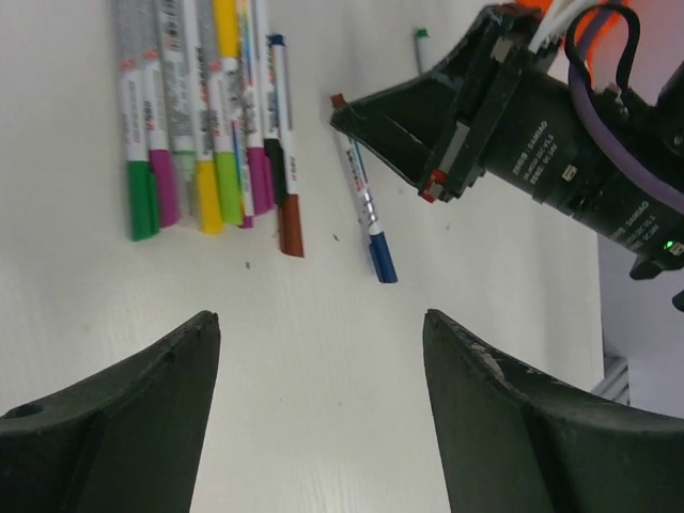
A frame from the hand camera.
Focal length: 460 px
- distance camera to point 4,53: 20 cm
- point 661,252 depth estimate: 22 cm
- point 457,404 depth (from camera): 11 cm
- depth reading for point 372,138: 29 cm
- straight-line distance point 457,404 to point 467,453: 1 cm
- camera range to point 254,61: 28 cm
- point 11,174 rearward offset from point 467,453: 11 cm
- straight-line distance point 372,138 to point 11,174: 19 cm
